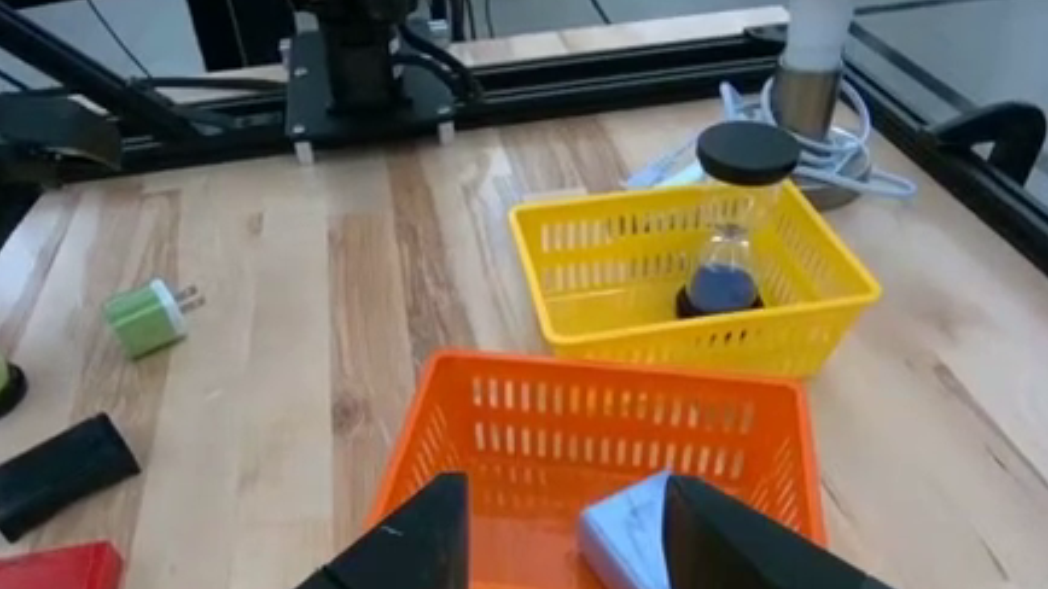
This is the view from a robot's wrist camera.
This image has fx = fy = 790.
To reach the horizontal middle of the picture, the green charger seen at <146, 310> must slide right.
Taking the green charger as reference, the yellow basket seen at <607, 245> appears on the right side in the photo.
